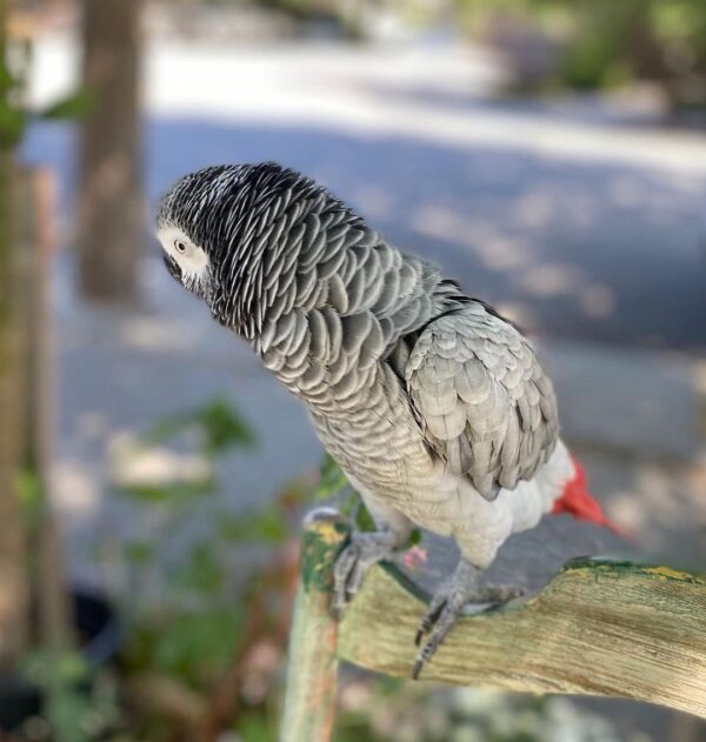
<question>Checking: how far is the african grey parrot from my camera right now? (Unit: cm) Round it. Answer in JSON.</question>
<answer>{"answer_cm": 71}</answer>
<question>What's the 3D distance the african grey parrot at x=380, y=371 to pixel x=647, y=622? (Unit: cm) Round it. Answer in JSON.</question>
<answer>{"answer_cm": 18}</answer>
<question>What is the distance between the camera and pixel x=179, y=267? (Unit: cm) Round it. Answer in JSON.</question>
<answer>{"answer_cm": 73}</answer>
